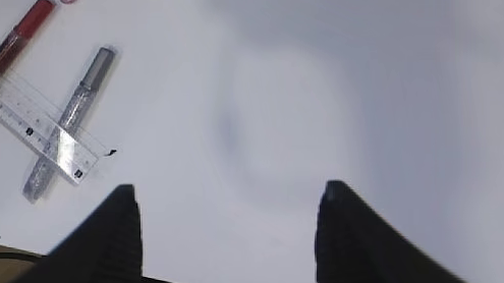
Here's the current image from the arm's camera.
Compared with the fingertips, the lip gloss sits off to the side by 16 centimetres left.
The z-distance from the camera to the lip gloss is 39 centimetres.
